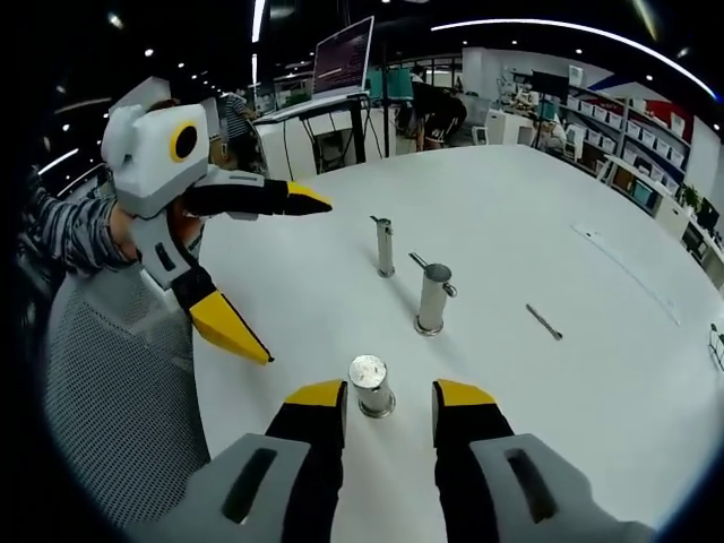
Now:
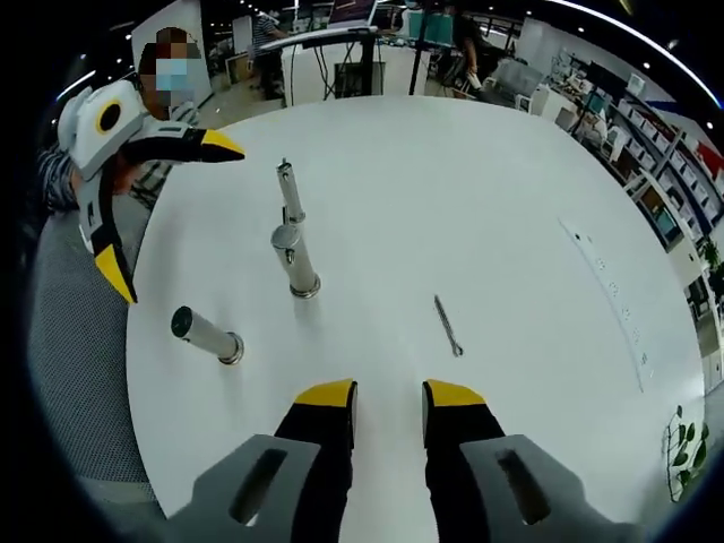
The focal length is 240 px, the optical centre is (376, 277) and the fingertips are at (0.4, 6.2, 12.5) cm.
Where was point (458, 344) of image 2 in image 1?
[557, 331]
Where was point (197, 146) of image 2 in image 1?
[281, 196]
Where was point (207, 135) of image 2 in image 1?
[290, 186]
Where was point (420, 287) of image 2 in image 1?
[512, 301]
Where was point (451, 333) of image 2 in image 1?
[548, 325]
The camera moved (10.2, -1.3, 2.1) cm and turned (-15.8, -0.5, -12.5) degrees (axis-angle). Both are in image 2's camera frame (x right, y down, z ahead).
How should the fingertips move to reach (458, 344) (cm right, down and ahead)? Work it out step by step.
Same point in image 1: (557, 331)
Lens distortion: too large to triangulate
Depth: about 17.4 cm
Right of the camera: about 6.4 cm
Down from the camera: about 5.2 cm
From the fingertips = (right, down, depth) - fingertips = (6.4, 5.2, 17.4) - (0.4, 6.2, 12.5) = (6.0, -1.0, 4.9) cm
Between the fingers? no
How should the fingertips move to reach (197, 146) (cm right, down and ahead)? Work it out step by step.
Same point in image 1: (281, 196)
Lens distortion: too large to triangulate
Depth: about 14.4 cm
Right of the camera: about -15.9 cm
Down from the camera: about -11.7 cm
From the fingertips = (right, down, depth) - fingertips = (-15.9, -11.7, 14.4) - (0.4, 6.2, 12.5) = (-16.3, -17.9, 1.9) cm
Between the fingers? no
